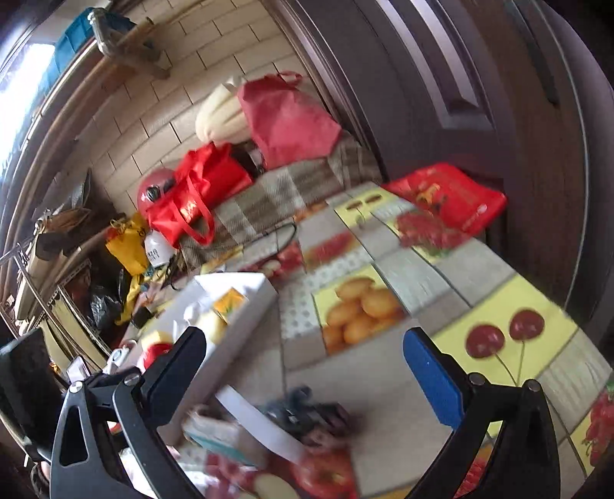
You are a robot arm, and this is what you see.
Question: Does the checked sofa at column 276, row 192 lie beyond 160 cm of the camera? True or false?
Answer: false

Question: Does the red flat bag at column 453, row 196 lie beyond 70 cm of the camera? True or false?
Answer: false

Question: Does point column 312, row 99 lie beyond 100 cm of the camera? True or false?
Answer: false

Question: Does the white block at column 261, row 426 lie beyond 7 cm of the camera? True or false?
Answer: true

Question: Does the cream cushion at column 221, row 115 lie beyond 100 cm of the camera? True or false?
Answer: false

